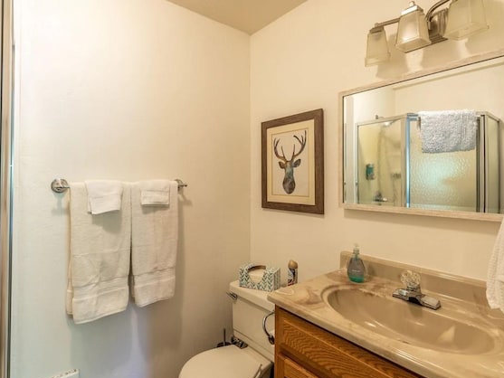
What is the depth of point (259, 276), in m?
1.540
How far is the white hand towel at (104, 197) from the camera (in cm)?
124.2
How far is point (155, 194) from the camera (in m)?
1.397
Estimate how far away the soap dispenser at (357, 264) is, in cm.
120.2
